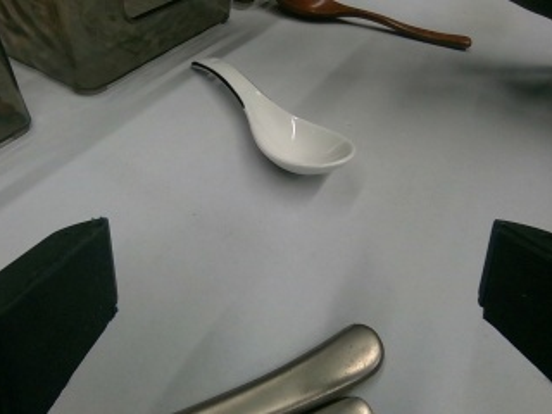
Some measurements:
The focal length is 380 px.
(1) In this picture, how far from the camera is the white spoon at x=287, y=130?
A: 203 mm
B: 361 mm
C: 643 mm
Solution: A: 203 mm
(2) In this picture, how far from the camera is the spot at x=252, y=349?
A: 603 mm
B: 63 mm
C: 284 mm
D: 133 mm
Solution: D: 133 mm
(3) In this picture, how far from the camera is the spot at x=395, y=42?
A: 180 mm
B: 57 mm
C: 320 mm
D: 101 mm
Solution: C: 320 mm
